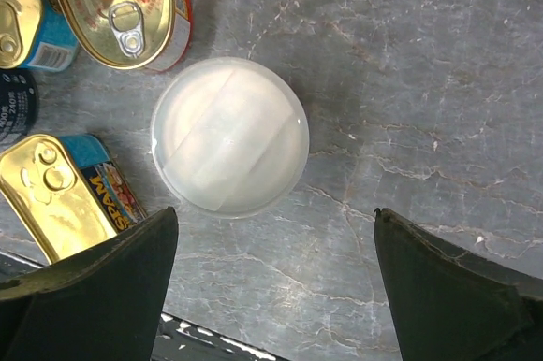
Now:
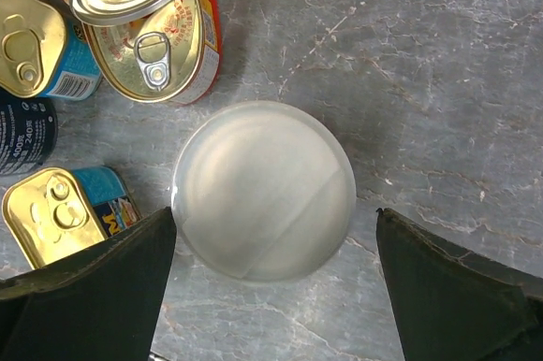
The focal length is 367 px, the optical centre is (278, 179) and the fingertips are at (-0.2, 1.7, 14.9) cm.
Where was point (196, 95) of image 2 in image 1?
[170, 62]
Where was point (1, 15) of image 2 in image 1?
out of view
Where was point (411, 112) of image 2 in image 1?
[370, 71]
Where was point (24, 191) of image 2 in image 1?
[13, 157]
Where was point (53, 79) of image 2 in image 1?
[33, 50]
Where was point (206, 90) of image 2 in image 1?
[179, 57]
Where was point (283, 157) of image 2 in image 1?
[246, 104]
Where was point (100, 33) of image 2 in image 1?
[74, 4]
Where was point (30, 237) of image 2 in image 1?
[22, 200]
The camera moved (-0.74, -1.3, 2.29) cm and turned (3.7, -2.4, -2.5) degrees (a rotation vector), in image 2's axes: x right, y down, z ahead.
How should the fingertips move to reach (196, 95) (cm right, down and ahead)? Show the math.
In image 1: (170, 62)
Lens distortion: small, but the point shifts too little to triangulate reliably
Estimated depth ≈ 23.2 cm
Right of the camera = (x − centre x) × depth / focal length = (196 − 278) × 23.2 / 367 = -5.2 cm
Down from the camera = (y − centre y) × depth / focal length = (95 − 179) × 23.2 / 367 = -5.3 cm
Offset = (right, down, depth) − fingertips = (-5.2, -5.3, 23.2) − (-0.2, 1.7, 14.9) = (-5.0, -7.0, 8.3) cm
Would the fingertips close on that exact spot? no
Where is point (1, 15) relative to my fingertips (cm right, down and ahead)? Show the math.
In image 1: out of view, so can't triangulate
Estimated depth ≈ 20.6 cm
Right of the camera ≈ -15.8 cm
Down from the camera ≈ -9.4 cm
Offset = (right, down, depth) − fingertips = (-15.8, -9.4, 20.6) − (-0.2, 1.7, 14.9) = (-15.6, -11.1, 5.7) cm
Would the fingertips close on that exact spot? no
